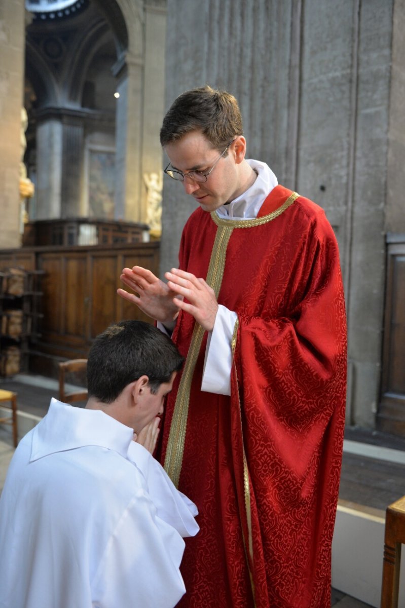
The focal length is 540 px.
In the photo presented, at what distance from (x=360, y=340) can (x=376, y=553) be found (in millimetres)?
2642

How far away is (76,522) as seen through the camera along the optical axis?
124 centimetres

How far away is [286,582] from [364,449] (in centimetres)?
277

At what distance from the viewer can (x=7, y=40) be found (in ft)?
33.9

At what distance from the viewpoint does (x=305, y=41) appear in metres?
5.09

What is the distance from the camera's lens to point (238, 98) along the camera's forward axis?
5582 millimetres

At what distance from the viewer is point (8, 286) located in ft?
26.9

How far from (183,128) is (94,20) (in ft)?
64.7

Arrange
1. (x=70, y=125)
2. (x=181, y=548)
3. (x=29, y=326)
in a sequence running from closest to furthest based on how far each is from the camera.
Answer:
1. (x=181, y=548)
2. (x=29, y=326)
3. (x=70, y=125)

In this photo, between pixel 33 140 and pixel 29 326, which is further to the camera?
pixel 33 140

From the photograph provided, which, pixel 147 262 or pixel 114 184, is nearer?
pixel 147 262

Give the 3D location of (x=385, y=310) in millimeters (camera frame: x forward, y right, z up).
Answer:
(4676, 1573, -54)

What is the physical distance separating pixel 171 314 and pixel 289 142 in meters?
3.93

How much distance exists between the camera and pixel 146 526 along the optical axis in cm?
127

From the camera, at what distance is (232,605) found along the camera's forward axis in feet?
5.25

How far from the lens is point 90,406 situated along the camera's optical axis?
1.52 metres

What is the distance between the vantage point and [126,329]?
155 cm

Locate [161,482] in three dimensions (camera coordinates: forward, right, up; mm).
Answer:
(1607, -120, -527)

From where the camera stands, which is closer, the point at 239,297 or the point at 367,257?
the point at 239,297

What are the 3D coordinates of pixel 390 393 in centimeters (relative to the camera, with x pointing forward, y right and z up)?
(466, 161, -77)

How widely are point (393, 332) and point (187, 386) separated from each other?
3.33 meters

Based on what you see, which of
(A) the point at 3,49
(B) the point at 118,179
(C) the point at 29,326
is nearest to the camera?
(C) the point at 29,326

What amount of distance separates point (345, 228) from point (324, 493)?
140 inches
